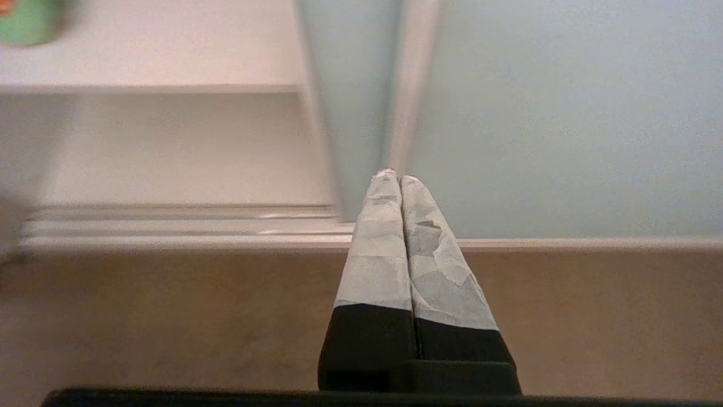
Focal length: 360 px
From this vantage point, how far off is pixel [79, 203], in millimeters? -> ~878 millimeters
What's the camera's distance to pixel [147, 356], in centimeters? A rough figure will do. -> ~83 centimeters
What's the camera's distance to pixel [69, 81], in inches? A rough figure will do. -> ~19 inches
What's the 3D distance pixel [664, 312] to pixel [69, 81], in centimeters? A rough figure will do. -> ~134 centimeters
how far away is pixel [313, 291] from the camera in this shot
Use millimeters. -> ~899 millimeters
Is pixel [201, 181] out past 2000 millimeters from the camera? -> no
